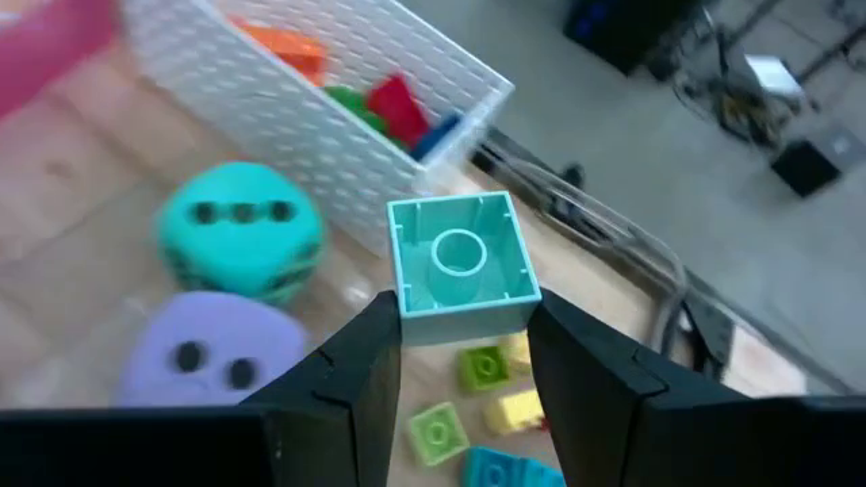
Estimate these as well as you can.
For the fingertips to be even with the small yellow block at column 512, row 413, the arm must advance 155 millimeters.
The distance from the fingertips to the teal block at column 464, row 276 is 14 millimeters.
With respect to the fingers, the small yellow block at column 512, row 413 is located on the right.
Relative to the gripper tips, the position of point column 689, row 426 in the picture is lower.
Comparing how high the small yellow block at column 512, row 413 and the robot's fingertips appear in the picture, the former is lower.
